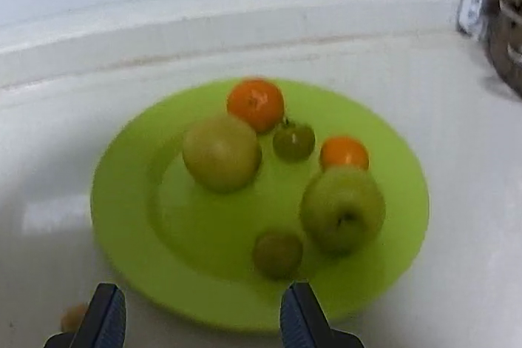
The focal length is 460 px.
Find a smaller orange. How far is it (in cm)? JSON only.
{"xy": [255, 98], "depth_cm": 32.4}
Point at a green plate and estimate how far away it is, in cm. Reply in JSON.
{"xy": [181, 242], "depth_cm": 27.8}
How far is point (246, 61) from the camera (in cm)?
43.6
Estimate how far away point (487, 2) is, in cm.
41.8
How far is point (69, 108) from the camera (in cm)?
40.0
